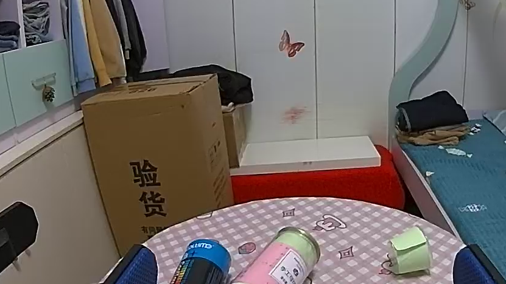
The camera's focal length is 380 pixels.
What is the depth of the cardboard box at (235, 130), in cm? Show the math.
Physical size ≈ 28.0 cm
Endpoints: (235, 105), (235, 166)
Size in the image = 166 − 105 = 61 px
Depth = focal length × physical size / size in the image = 380 × 28.0 / 61 = 174.4 cm
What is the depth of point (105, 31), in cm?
132.2
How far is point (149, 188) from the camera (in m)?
1.259
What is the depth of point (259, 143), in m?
1.963
